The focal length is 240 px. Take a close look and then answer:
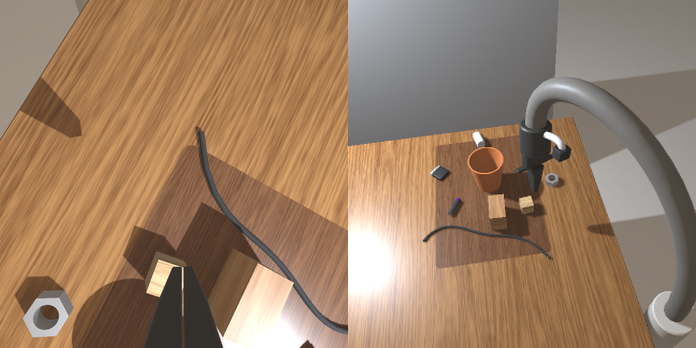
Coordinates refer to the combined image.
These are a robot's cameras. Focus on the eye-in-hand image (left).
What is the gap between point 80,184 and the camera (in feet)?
0.796

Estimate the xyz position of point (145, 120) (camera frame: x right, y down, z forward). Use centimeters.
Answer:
(-3.0, -5.6, 25.6)

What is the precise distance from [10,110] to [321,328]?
3.580 feet

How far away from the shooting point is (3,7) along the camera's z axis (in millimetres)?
944

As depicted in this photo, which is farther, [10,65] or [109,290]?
[10,65]

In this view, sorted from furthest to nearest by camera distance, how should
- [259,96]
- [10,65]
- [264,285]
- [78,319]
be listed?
1. [10,65]
2. [259,96]
3. [78,319]
4. [264,285]

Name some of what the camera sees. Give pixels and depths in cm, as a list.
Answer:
- nut (43,323): 22.2 cm
- block (161,273): 21.8 cm

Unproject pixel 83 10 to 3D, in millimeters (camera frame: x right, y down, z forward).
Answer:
(-93, -169, 254)

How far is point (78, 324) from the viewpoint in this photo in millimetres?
234

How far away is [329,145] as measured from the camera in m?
0.286

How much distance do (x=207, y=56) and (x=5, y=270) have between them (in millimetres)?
294

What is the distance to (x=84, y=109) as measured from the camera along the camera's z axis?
248 mm

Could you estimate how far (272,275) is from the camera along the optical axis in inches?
8.11

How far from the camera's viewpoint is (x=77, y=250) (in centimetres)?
23.8

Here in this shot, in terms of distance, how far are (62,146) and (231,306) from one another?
216 mm

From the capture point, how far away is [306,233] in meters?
0.273

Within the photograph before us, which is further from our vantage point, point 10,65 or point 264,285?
point 10,65

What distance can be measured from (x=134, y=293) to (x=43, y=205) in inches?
4.84
